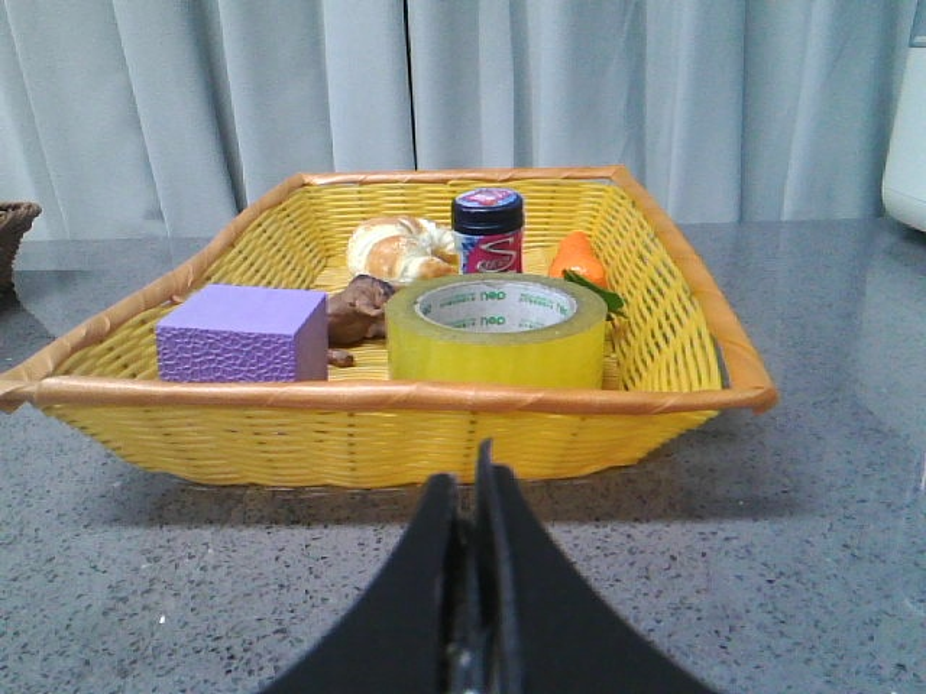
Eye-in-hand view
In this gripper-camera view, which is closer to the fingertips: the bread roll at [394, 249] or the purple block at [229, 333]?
The purple block
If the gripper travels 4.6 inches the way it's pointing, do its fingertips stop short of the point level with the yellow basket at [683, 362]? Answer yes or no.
Yes
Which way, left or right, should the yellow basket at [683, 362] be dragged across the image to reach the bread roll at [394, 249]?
Left
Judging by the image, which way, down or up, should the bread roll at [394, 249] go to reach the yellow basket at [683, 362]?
Down
